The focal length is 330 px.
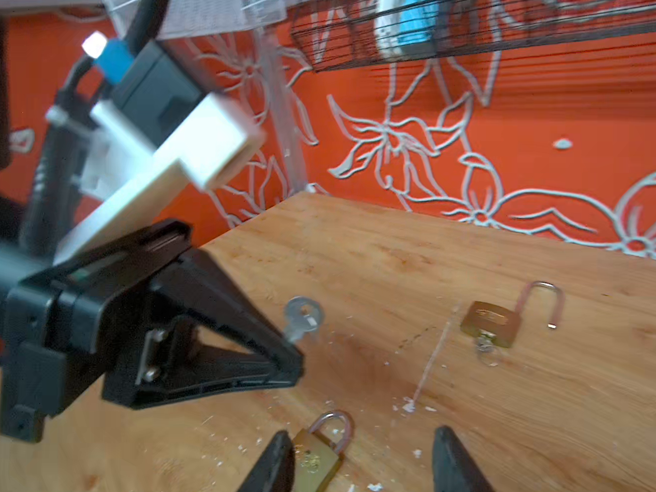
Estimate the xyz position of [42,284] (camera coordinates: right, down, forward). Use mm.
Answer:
(-97, 13, 126)

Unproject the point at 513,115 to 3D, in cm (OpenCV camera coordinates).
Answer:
(29.0, -18.9, 49.4)

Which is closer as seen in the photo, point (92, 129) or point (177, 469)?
point (92, 129)

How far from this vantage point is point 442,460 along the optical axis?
8.1 cm

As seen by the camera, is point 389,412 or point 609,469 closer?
point 609,469

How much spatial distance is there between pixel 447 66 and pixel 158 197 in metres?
0.536

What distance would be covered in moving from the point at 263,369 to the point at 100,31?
682mm

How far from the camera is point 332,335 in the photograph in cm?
43.2

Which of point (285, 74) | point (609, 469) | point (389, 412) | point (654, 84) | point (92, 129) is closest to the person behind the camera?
point (92, 129)

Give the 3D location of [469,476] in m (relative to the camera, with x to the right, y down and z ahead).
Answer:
(0.031, 0.047, 0.069)

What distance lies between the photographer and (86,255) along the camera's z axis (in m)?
0.149

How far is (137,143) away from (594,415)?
1.252ft

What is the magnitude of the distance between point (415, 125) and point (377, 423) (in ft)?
1.641

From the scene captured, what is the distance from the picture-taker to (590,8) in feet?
1.229

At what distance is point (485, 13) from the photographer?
0.464 meters

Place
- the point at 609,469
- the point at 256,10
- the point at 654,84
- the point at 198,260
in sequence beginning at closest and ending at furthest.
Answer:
the point at 198,260
the point at 609,469
the point at 654,84
the point at 256,10

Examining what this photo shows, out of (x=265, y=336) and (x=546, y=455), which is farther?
(x=546, y=455)

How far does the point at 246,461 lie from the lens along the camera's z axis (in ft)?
1.049

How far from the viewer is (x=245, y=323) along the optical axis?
0.166 m

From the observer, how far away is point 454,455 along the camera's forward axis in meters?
0.076

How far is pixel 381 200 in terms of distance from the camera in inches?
30.19

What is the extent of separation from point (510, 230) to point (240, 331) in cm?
55.6

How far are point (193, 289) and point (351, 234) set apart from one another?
0.501 metres
